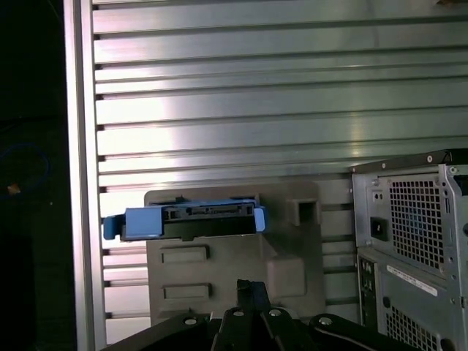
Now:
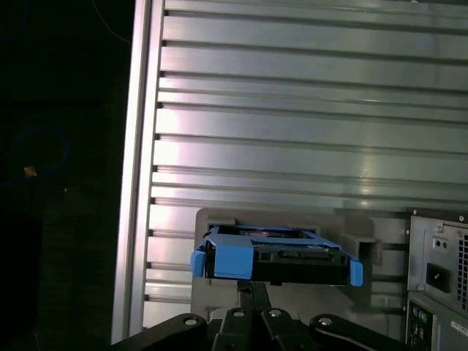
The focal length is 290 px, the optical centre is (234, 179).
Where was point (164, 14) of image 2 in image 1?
[92, 9]
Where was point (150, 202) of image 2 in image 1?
[99, 192]
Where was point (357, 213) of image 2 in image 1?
[302, 178]
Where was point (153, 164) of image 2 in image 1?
[98, 154]
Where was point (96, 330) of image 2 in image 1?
hidden
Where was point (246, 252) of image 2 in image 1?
[154, 213]
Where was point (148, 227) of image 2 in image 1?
[100, 216]
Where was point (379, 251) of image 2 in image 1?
[318, 209]
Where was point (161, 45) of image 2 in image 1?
[93, 39]
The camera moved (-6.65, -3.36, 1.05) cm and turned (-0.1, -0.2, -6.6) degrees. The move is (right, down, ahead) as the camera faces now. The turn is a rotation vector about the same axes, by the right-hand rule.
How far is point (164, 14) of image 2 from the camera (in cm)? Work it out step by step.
Match in image 1: (92, 9)
Lens distortion: small
Corrected for the turn = (92, 9) rotated by (0.1, 0.2, 6.6) degrees = (114, -7)
Shift in x = 114 - 164 = -50 px
Pixels from centre = 114 - 234 = -120 px
Depth = (focal length × move right - pixels from centre × move ahead) / shift = (290 × (-6.65) - (-120) × 1.05) / (-50) = (-1928.5 - (-126)) / (-50) = -1802.5 / (-50) = 36.0 cm
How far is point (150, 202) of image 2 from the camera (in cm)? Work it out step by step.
Match in image 1: (99, 192)
Lens distortion: small
Corrected for the turn = (99, 192) rotated by (0.1, 0.2, 6.6) degrees = (100, 176)
Shift in x = 100 - 150 = -50 px
Pixels from centre = 100 - 234 = -134 px
Depth = (focal length × move right - pixels from centre × move ahead) / shift = (290 × (-6.65) - (-134) × 1.05) / (-50) = (-1928.5 - (-140.7)) / (-50) = -1787.8 / (-50) = 35.8 cm
